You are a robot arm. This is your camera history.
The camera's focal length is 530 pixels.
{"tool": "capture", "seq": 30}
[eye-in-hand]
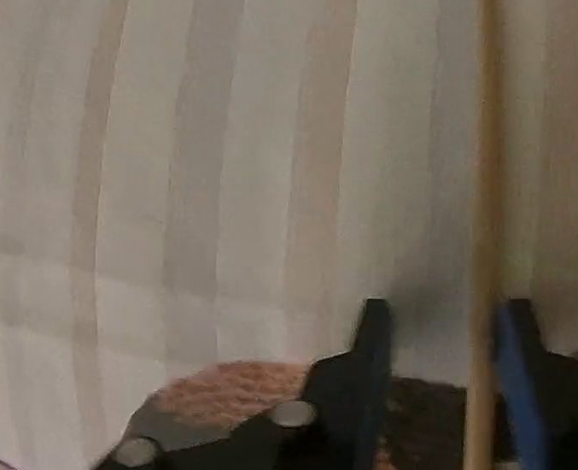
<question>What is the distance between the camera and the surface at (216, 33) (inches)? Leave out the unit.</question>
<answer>5.6</answer>
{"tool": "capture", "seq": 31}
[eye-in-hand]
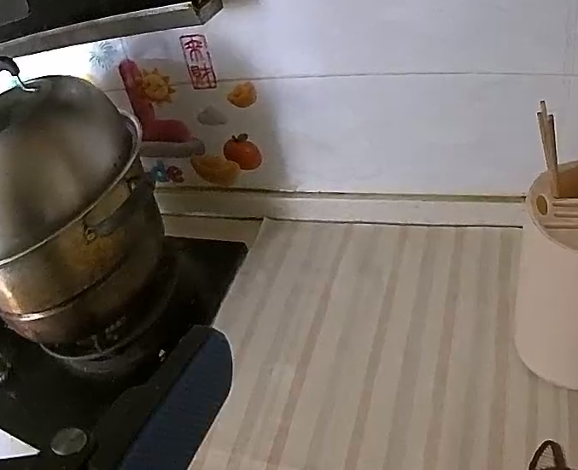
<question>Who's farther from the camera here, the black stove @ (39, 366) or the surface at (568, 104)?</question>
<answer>black stove @ (39, 366)</answer>
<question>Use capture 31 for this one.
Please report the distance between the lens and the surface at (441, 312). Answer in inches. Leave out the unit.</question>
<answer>23.6</answer>
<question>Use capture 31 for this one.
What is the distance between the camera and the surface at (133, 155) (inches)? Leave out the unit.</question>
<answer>22.5</answer>
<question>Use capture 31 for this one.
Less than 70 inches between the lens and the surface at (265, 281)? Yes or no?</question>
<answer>yes</answer>
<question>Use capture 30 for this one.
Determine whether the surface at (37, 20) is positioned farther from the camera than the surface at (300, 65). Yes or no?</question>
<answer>yes</answer>
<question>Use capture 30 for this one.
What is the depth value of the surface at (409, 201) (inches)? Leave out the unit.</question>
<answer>4.9</answer>
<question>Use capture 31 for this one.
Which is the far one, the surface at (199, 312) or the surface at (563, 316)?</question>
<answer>surface at (199, 312)</answer>
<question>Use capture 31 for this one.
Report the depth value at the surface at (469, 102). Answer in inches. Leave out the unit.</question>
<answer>22.7</answer>
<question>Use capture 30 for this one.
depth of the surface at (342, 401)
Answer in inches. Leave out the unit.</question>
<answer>3.5</answer>
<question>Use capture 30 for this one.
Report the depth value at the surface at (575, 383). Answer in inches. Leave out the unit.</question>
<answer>3.2</answer>
